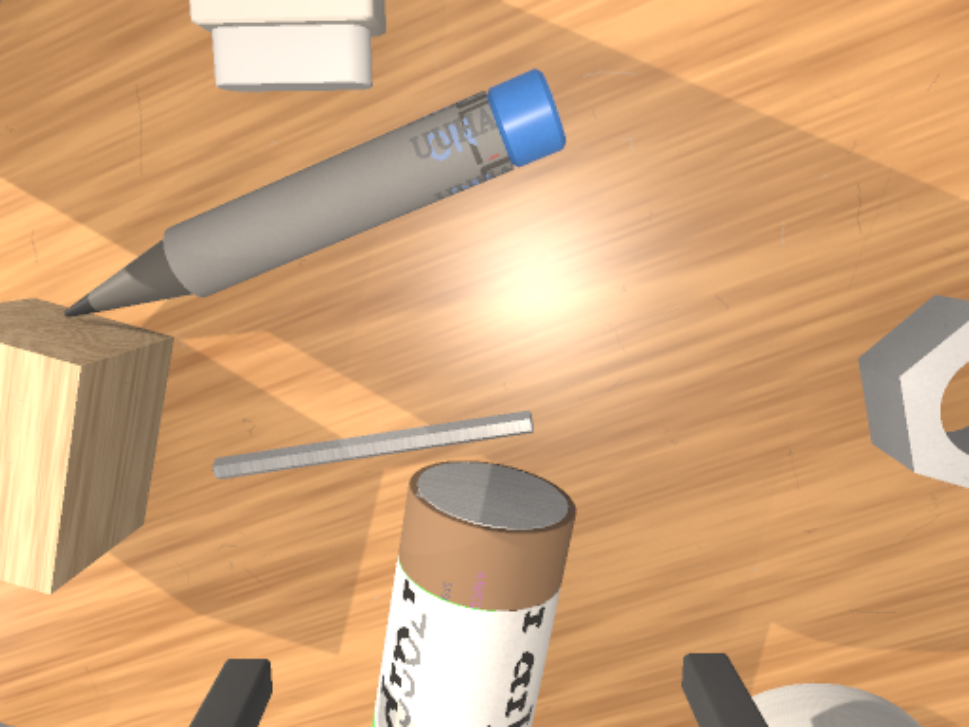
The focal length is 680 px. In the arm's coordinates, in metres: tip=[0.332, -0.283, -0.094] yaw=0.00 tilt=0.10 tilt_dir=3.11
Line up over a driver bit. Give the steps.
Driver bit: at (375, 445)
Going straight down, the gripper lands at: (478, 671)
Gap right in the picture: about -0.025 m
Gap up in the picture: about 0.033 m
Picture right, in the arm's axes = (cos(yaw), sin(yaw)) = (cos(0.00), sin(0.00)) = (1.000, 0.000)
Picture up, in the arm's axes = (-sin(yaw), cos(yaw)) = (0.000, 1.000)
Move = gap right * picture right + gap up * picture up = -0.025 * (1.000, 0.000) + 0.033 * (0.000, 1.000) = (-0.025, 0.033) m
Goal = tip + move = (0.332, -0.283) + (-0.025, 0.033) = (0.307, -0.250) m
Length of the move = sqrt((-0.025)^2 + 0.033^2) = 0.041 m
Lined up before moving (within 0.02 m)? 0.041 >= 0.02, so no
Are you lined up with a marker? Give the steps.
Marker: at (343, 195)
Going straight down, the gripper lands at: (478, 671)
Gap right in the picture: about -0.026 m
Gap up in the picture: about 0.084 m
Picture right, in the arm's axes = (cos(yaw), sin(yaw)) = (cos(0.00), sin(0.00)) = (1.000, 0.000)
Picture up, in the arm's axes = (-sin(yaw), cos(yaw)) = (0.000, 1.000)
Move = gap right * picture right + gap up * picture up = -0.026 * (1.000, 0.000) + 0.084 * (0.000, 1.000) = (-0.026, 0.084) m
Goal = tip + move = (0.332, -0.283) + (-0.026, 0.084) = (0.306, -0.199) m
Length of the move = sqrt((-0.026)^2 + 0.084^2) = 0.088 m
Lined up (within 0.02 m)? 0.088 >= 0.02, so no
